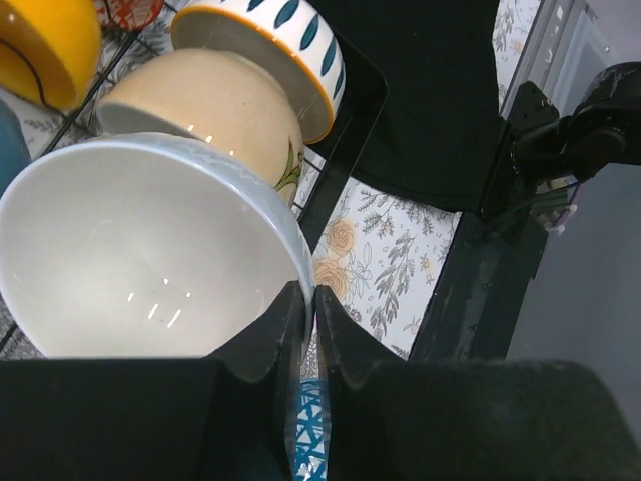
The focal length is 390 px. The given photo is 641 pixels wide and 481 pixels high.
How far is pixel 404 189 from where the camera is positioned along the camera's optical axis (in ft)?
1.21

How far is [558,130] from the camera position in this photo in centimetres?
39.5

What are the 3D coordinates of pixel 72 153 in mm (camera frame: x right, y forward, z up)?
(-77, 125, 29)

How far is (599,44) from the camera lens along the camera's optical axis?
557 millimetres

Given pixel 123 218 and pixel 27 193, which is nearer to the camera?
pixel 27 193

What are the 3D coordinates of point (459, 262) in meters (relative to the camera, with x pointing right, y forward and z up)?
(0.150, 0.402, -0.018)

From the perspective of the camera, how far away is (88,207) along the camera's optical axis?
149 millimetres

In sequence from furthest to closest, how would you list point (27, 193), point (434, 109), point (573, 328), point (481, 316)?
point (573, 328) > point (481, 316) > point (434, 109) > point (27, 193)

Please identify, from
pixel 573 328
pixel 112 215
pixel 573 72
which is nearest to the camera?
pixel 112 215

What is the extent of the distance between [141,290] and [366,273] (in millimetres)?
213

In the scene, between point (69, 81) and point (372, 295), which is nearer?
point (69, 81)

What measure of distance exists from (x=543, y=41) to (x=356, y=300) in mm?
433

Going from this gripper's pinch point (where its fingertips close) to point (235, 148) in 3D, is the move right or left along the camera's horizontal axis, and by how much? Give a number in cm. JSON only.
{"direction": "left", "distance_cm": 3.4}

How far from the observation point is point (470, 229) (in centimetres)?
41.3

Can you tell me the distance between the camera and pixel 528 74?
1.567 feet

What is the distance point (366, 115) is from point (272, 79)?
10.9 cm

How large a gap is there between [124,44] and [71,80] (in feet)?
0.33

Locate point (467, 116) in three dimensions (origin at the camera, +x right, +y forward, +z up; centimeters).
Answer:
(15.5, 39.3, 12.8)

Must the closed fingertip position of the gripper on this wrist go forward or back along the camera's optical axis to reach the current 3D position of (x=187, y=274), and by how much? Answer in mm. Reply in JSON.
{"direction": "forward", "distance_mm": 30}

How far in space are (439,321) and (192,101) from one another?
30.7cm

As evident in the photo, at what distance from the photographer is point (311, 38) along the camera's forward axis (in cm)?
20.8

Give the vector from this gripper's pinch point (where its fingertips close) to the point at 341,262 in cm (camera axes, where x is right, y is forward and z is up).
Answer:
(2.6, 18.9, 0.3)

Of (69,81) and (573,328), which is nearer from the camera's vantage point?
(69,81)

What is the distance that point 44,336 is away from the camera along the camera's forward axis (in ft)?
0.50

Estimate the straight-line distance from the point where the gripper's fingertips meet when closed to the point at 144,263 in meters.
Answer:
0.08

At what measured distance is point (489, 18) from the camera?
41.7 centimetres

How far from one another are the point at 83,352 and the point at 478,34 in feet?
1.48
